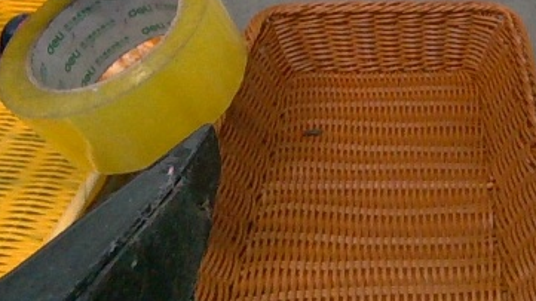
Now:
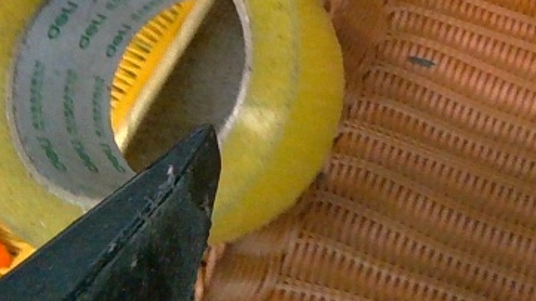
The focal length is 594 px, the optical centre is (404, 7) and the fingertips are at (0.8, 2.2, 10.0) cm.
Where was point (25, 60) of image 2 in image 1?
[36, 58]
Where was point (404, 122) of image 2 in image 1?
[309, 171]
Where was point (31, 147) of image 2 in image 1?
[45, 87]
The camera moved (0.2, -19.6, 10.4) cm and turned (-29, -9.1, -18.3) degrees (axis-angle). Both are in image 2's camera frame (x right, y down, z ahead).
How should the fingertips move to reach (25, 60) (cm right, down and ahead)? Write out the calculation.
Same point in image 1: (36, 58)
Lens distortion: small
Corrected for the turn = (36, 58) rotated by (29, 9.1, 18.3) degrees = (169, -361)
Parallax in y = -361 − 60 = -421 px
Pixels from centre = -361 − 7 = -368 px
Depth = (focal length × move down − pixels from centre × move ahead) / parallax = (594 × (-19.6) − (-368) × 10.4) / (-421) = (-11642.4 − (-3827.2)) / (-421) = -7815.2 / (-421) = 18.6 cm
Right of the camera = (x − centre x) × depth / focal length = (25 − 404) × 18.6 / 594 = -11.9 cm
Down from the camera = (y − centre y) × depth / focal length = (60 − 7) × 18.6 / 594 = 1.7 cm
From the fingertips = (right, down, depth) − fingertips = (-11.9, 1.7, 18.6) − (0.8, 2.2, 10.0) = (-12.7, -0.5, 8.6) cm
If I closed now, would that point be between the fingertips? no
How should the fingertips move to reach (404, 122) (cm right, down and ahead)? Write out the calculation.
Same point in image 1: (309, 171)
Lens distortion: small
Corrected for the turn = (309, 171) rotated by (29, 9.1, 18.3) degrees = (407, -155)
Parallax in y = -155 − 122 = -277 px
Pixels from centre = -155 − 7 = -162 px
Depth = (focal length × move down − pixels from centre × move ahead) / parallax = (594 × (-19.6) − (-162) × 10.4) / (-277) = (-11642.4 − (-1684.8)) / (-277) = -9957.6 / (-277) = 35.9 cm
Right of the camera = (x − centre x) × depth / focal length = (404 − 404) × 35.9 / 594 = 0.0 cm
Down from the camera = (y − centre y) × depth / focal length = (122 − 7) × 35.9 / 594 = 7.0 cm
From the fingertips = (right, down, depth) − fingertips = (0.0, 7.0, 35.9) − (0.8, 2.2, 10.0) = (-0.8, 4.8, 25.9) cm
If I closed now, would that point be between the fingertips? no
